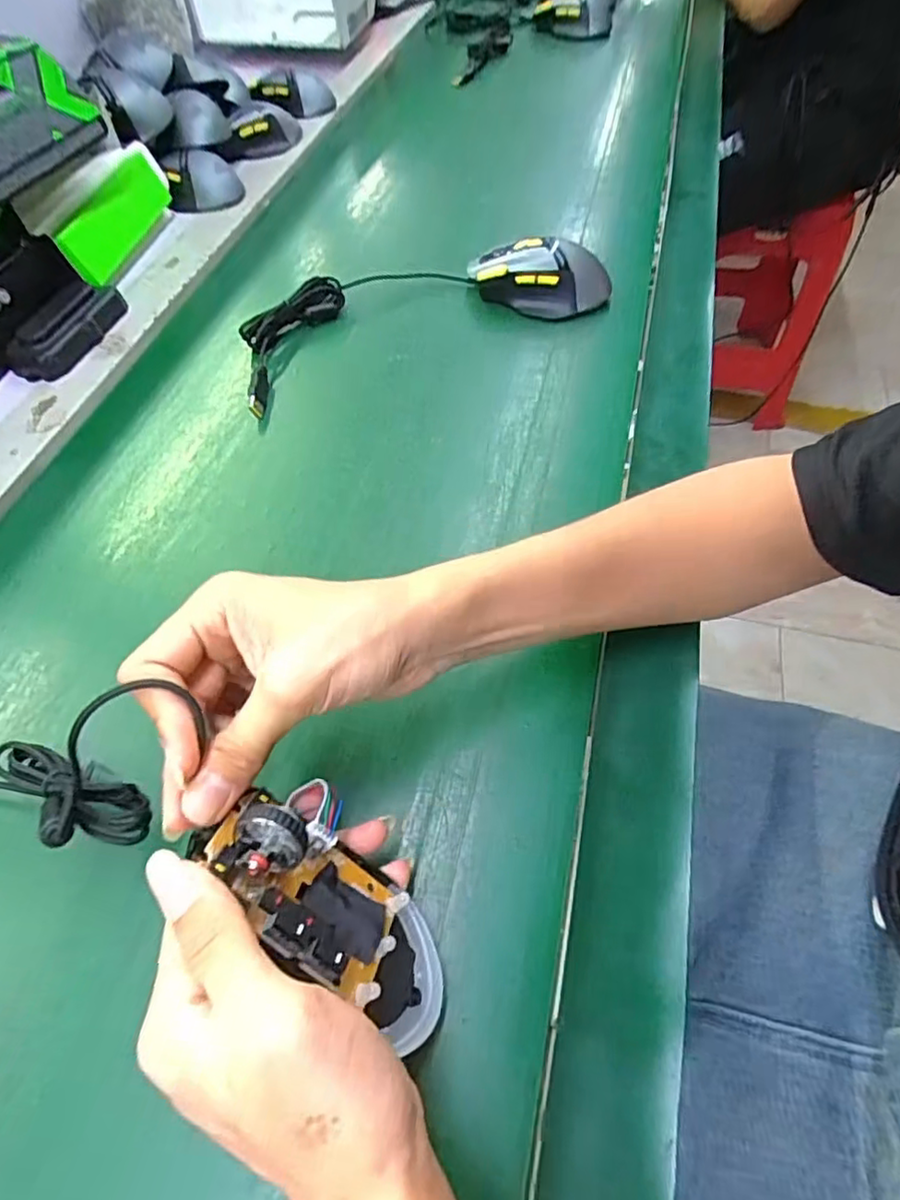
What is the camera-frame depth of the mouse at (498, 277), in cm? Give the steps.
Opposite edges: (251, 371), (602, 262)
Physical span parallel to the image plane ≈ 30.6 cm
Apparent span = √((602 − 251)² + (371 − 262)²) = 368 px
Focal length ≈ 610 px
Depth = focal length × physical span / apparent span = 610 × 30.6 / 368 = 50.7 cm
